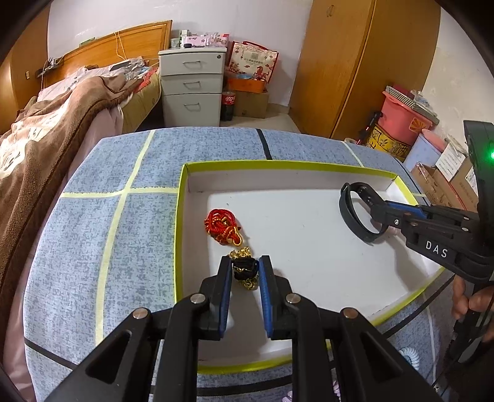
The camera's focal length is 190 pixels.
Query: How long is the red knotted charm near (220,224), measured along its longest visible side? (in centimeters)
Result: 3.4
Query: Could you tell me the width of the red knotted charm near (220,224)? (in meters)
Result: 0.023
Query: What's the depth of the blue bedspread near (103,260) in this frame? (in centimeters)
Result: 11.8
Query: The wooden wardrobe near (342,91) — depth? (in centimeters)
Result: 73.8
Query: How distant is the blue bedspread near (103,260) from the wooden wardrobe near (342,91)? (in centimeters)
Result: 110.0
